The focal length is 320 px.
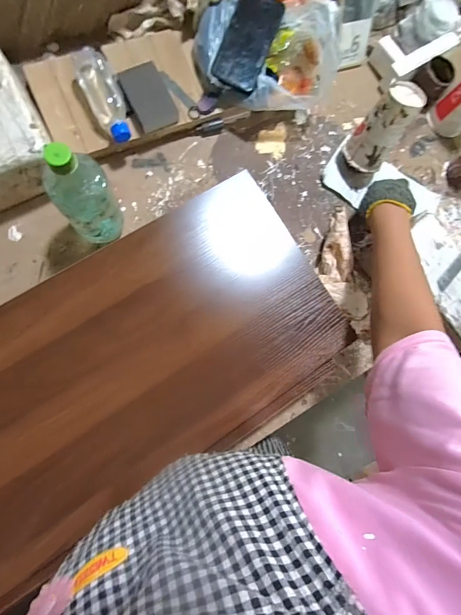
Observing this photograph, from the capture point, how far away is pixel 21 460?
1.445 ft

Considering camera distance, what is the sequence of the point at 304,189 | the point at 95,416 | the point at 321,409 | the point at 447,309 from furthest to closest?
the point at 321,409 > the point at 304,189 > the point at 447,309 > the point at 95,416

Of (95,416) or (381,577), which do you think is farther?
(95,416)

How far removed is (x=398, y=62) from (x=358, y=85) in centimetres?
7.9

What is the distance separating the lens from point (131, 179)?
0.583 metres

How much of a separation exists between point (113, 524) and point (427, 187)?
772 millimetres

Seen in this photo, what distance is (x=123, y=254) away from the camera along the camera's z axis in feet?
1.529

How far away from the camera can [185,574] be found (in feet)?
0.670

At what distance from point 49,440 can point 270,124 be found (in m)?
0.663

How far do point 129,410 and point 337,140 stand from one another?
24.92 inches

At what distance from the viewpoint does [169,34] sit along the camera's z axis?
58.4 cm

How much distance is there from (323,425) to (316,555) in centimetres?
122.3

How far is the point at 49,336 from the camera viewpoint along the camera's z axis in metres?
0.451

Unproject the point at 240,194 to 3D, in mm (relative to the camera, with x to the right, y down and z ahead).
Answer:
(15, -173, 499)

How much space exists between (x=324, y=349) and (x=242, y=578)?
33.7 centimetres

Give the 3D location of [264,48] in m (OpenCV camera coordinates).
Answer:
(0.059, -0.443, 0.557)

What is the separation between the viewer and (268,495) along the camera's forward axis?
0.254m

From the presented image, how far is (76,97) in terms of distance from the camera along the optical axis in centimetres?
53.8

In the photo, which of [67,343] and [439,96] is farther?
[439,96]

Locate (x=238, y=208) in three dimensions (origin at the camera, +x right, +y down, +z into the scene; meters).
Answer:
(0.012, -0.149, 0.491)

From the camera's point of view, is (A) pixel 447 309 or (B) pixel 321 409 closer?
(A) pixel 447 309

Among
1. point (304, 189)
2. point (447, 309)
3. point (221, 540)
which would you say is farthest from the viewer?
point (304, 189)

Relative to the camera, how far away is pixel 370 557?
0.201 metres
